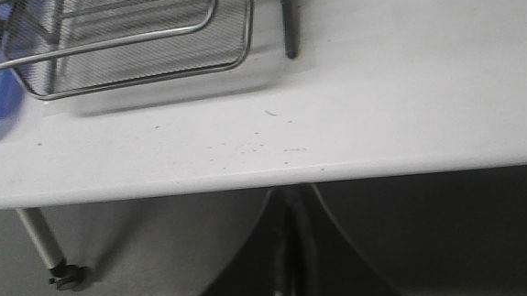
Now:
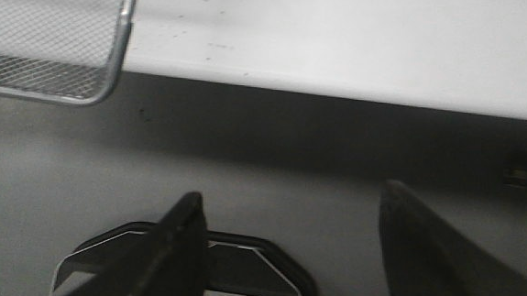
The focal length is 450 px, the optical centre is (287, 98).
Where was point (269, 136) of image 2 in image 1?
[375, 252]
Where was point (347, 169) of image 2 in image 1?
[470, 274]
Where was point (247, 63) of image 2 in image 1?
[319, 159]
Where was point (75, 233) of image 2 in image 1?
out of view
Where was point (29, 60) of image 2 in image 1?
[141, 201]
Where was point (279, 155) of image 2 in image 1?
[390, 272]
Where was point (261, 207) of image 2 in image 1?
out of view
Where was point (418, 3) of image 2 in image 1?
[461, 69]
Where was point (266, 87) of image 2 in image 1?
[341, 177]
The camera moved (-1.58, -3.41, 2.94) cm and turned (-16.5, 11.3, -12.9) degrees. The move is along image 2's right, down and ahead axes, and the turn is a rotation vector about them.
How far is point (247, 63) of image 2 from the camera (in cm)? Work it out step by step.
Match in image 1: (319, 159)
Lens distortion: small
Without the rotation = (319, 159) rotated by (16.5, -11.3, 12.9) degrees = (230, 25)
Parallax in y = 25 - 63 = -38 px
Pixels from centre = 25 - 98 = -73 px
Depth = (focal length · move down - pixels from centre · move ahead) / parallax = (450 · (-3.41) - (-73) · 2.94) / (-38) = (-1534.5 - (-214.62)) / (-38) = -1319.88 / (-38) = 34.7 cm
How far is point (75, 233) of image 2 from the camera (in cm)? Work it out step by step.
Match in image 1: out of view, so can't triangulate
Depth by eye ≈ 103.6 cm
